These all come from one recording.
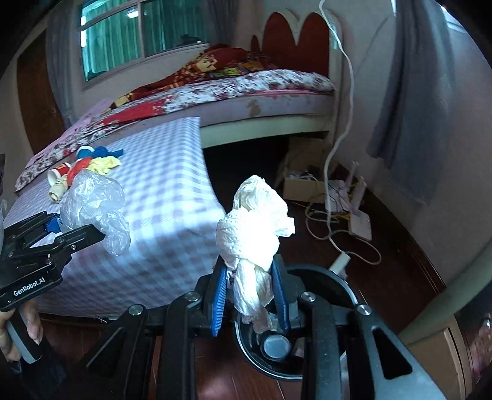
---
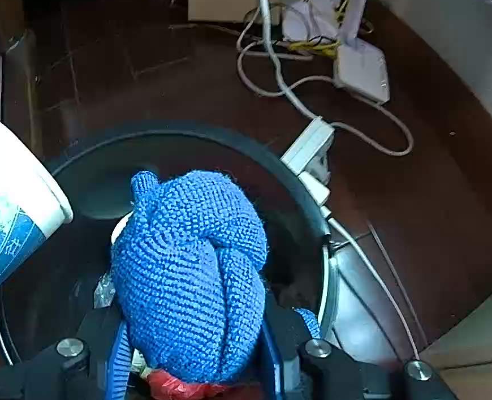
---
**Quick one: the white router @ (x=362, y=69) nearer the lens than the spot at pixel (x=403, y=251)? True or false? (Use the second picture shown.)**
false

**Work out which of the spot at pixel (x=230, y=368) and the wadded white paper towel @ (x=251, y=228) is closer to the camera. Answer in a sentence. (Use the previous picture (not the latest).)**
The wadded white paper towel @ (x=251, y=228) is nearer.

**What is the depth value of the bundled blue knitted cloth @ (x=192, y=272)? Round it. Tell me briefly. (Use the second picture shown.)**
Roughly 8 cm from the viewpoint.

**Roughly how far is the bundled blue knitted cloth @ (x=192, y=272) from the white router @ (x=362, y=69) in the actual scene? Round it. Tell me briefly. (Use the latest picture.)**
Best guess: 63 cm.

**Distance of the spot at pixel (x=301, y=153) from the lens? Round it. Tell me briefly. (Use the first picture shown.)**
Somewhere near 96 cm.

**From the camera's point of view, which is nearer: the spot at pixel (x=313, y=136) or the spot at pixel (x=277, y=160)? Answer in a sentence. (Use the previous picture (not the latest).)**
The spot at pixel (x=313, y=136) is the nearer one.

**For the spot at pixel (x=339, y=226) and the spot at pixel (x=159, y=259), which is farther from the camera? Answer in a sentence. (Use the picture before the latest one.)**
The spot at pixel (x=339, y=226) is the more distant one.

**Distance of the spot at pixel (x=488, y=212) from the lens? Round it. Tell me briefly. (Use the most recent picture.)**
Maybe 52 cm.

